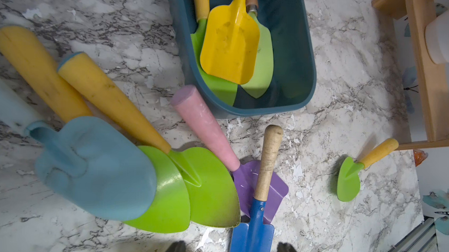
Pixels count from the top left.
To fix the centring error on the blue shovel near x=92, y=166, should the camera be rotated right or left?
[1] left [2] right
1
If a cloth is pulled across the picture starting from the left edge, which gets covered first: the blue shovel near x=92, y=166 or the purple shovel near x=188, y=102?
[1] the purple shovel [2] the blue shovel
2
